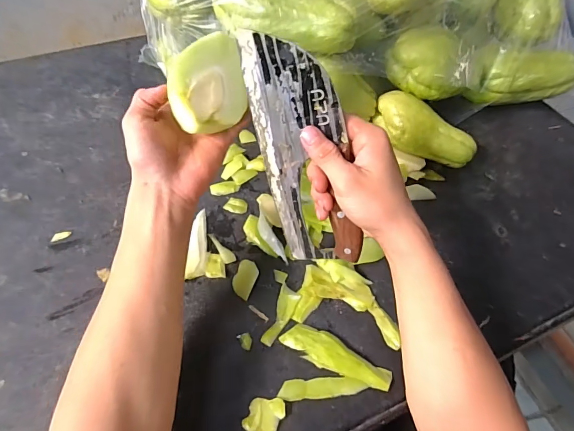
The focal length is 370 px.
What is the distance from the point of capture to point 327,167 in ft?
1.023

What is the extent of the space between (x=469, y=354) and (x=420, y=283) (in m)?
0.069

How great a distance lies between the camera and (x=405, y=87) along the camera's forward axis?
0.512 metres

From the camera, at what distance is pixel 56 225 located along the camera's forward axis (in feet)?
1.525

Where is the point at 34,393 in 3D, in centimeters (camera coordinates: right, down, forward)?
(-23.8, 16.8, 35.2)

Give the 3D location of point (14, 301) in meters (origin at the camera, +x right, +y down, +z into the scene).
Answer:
(-0.295, 0.094, 0.403)

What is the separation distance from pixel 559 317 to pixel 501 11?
424mm

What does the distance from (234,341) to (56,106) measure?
1.570 feet

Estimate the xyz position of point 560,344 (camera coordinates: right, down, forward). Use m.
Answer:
(0.688, 0.325, 0.939)

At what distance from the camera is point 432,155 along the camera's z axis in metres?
0.508

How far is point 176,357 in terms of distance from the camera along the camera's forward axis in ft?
1.008

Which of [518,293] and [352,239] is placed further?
[518,293]

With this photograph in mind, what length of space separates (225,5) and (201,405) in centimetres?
43.5

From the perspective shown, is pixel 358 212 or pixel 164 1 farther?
pixel 164 1

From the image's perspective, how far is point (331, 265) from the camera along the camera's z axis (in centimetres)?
43.3

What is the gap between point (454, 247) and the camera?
0.456m

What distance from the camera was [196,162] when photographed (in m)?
0.347

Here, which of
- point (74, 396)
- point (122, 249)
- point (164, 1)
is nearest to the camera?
point (74, 396)

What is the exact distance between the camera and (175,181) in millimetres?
336

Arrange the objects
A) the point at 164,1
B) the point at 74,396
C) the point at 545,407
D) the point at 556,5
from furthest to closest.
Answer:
1. the point at 545,407
2. the point at 556,5
3. the point at 164,1
4. the point at 74,396

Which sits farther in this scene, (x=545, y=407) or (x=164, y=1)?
(x=545, y=407)

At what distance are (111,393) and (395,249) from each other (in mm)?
246

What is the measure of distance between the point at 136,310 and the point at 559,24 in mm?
649
